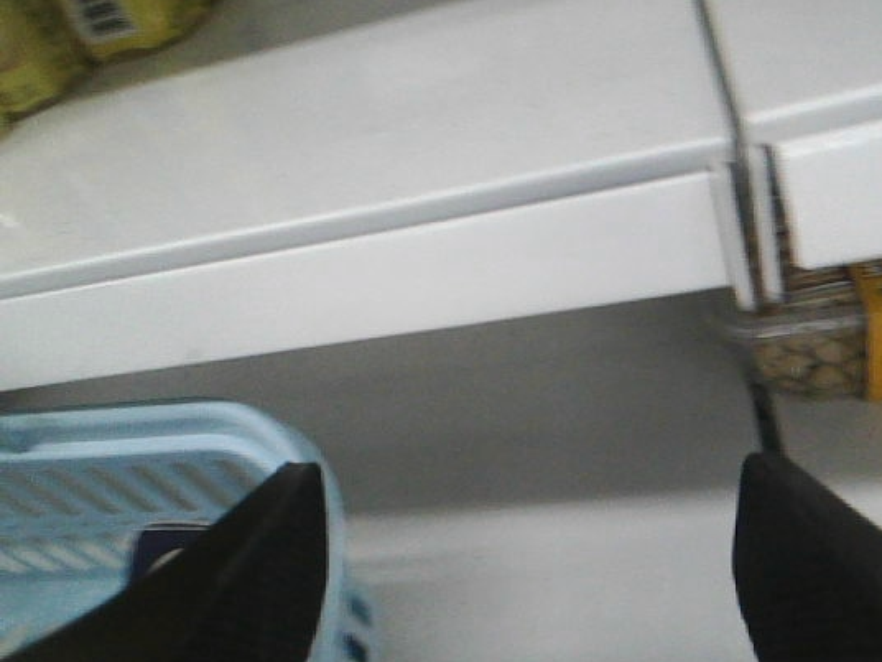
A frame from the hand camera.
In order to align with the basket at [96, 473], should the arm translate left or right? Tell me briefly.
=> Going by the photo, left.
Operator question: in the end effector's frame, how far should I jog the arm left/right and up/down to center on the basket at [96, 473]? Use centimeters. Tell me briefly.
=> Move 15.4 centimeters left and 9.1 centimeters down.
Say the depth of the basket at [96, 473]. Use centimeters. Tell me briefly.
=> I'd estimate 30.0 centimeters.
